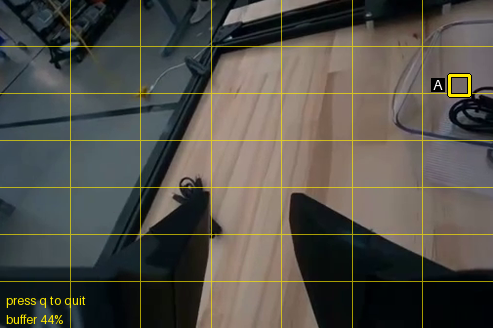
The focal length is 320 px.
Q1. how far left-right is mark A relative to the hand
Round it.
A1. 0.29 meters to the right

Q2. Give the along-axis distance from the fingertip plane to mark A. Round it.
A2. 0.31 meters

